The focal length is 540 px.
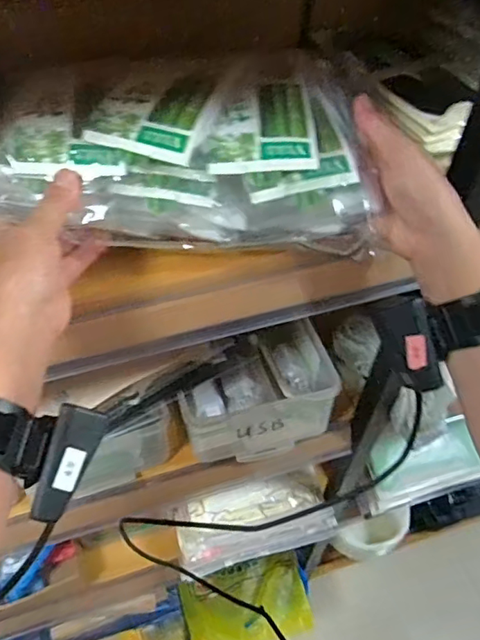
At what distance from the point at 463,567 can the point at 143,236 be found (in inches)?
55.02

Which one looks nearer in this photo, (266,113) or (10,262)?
(10,262)

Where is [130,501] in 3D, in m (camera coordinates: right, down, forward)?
(-0.188, 0.313, 0.906)

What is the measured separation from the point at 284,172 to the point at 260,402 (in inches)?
13.94

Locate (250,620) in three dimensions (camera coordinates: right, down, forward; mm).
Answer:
(22, 638, 1120)

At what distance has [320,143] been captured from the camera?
405 millimetres

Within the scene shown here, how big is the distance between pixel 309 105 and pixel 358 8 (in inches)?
9.01

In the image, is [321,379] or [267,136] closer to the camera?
[267,136]

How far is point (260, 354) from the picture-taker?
28.27 inches

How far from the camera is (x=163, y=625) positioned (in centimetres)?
114.3

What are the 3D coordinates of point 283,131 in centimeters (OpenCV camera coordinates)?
(3.2, -13.8, 40.1)

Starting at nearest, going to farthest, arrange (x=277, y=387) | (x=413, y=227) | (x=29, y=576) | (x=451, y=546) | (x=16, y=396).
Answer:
(x=16, y=396) → (x=413, y=227) → (x=277, y=387) → (x=29, y=576) → (x=451, y=546)

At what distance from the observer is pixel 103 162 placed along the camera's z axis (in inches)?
15.05

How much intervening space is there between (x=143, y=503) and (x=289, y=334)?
1.399 feet

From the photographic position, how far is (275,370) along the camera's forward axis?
0.70m

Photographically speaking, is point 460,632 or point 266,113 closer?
point 266,113

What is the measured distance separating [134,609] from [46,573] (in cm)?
26.3

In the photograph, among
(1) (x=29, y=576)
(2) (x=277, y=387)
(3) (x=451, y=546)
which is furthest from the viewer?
(3) (x=451, y=546)

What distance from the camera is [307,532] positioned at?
953 mm

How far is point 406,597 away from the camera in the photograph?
1513mm

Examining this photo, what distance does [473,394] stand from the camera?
400 millimetres

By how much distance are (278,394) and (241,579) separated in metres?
0.75

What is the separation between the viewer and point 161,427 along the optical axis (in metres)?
0.63
